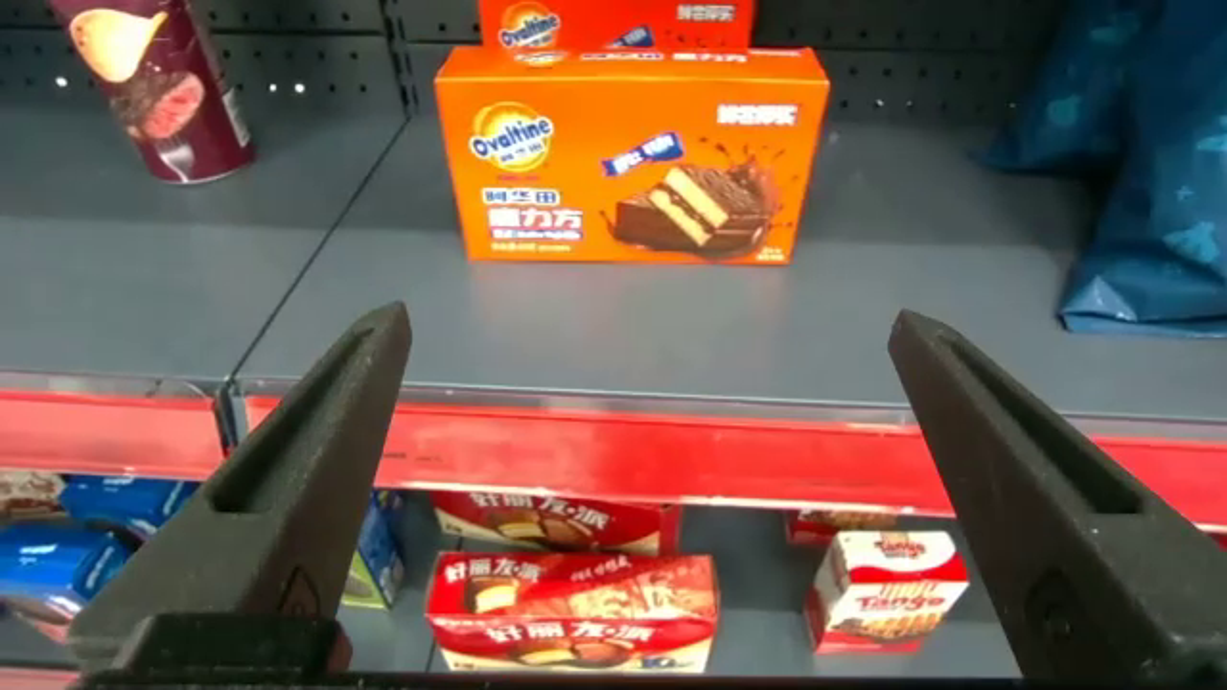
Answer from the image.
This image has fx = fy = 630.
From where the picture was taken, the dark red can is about 36 cm away.
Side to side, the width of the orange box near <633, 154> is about 10 cm.
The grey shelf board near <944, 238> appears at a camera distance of 37 cm.
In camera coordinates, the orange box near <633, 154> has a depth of 31 cm.
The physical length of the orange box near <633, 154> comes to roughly 18 cm.
